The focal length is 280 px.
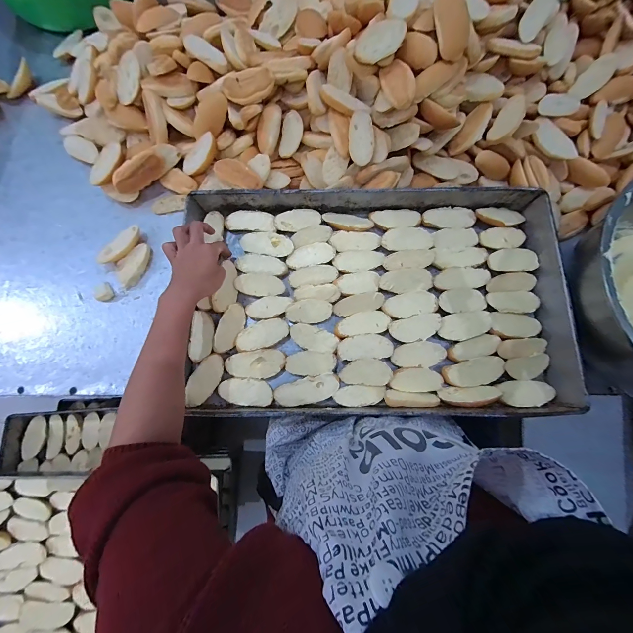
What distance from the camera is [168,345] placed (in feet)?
1.077

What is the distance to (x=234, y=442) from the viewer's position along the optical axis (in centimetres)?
80.9

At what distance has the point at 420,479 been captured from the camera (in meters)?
0.238

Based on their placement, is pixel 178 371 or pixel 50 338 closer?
pixel 178 371

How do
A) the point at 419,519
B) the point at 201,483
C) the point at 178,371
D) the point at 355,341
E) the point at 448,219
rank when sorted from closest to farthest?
1. the point at 419,519
2. the point at 201,483
3. the point at 178,371
4. the point at 355,341
5. the point at 448,219

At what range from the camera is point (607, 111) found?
1.725ft

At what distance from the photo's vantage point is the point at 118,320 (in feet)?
1.619

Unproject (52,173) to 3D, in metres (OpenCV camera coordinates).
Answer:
(-0.536, -0.290, 0.562)

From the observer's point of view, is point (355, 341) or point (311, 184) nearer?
point (355, 341)

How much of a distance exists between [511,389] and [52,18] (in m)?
1.219

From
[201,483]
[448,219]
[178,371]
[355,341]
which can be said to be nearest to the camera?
[201,483]

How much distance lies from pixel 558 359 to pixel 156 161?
763 mm

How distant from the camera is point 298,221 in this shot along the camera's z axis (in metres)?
0.510

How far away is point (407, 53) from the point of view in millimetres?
438

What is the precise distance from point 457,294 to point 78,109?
33.51 inches

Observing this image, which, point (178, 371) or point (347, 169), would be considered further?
point (347, 169)

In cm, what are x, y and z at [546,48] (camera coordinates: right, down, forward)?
(42.8, -49.8, 51.4)

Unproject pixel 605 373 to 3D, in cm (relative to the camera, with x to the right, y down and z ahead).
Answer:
(44.4, 8.8, 42.5)

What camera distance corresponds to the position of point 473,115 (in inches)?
19.30

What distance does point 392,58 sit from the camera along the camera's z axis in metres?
0.446

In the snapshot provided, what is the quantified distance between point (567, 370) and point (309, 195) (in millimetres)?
498

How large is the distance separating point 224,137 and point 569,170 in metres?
0.641

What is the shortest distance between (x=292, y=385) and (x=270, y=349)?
0.229 feet
